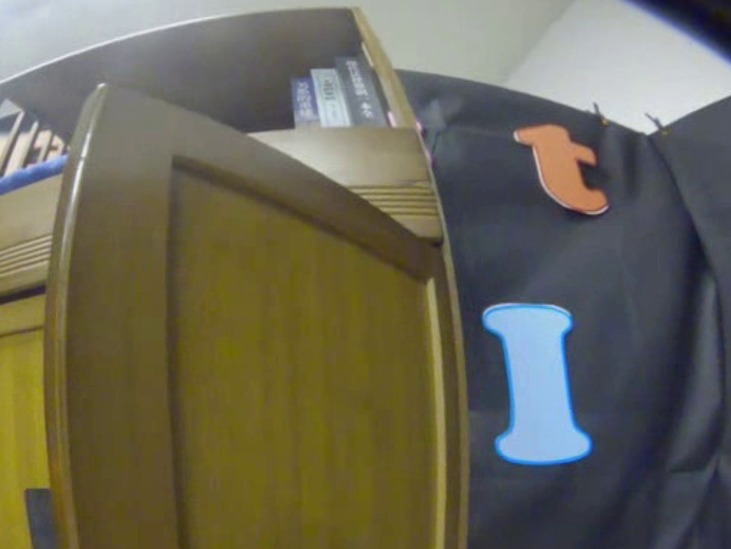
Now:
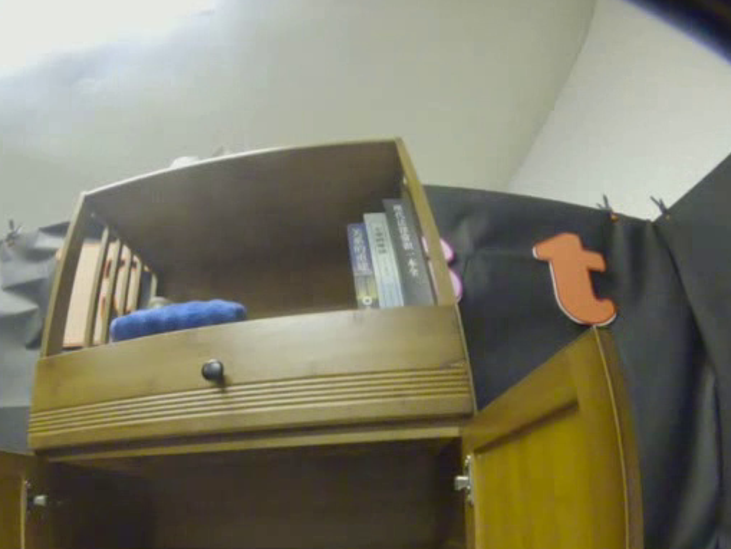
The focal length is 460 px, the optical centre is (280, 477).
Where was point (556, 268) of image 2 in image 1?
[540, 153]
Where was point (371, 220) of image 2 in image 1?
[319, 74]
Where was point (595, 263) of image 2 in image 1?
[584, 156]
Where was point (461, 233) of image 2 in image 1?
[432, 110]
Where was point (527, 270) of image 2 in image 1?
[508, 151]
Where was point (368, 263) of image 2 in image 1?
[313, 109]
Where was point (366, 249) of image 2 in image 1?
[312, 98]
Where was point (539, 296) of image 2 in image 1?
[521, 177]
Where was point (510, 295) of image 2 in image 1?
[488, 172]
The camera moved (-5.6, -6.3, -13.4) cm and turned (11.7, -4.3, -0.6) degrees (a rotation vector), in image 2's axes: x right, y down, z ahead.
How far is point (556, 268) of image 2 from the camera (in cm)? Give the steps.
Match in image 1: (540, 153)
Lens distortion: too large to triangulate
Depth by eye ≈ 85.1 cm
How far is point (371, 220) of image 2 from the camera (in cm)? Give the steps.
Match in image 1: (319, 74)
Lens distortion: too large to triangulate
Depth by eye ≈ 64.6 cm
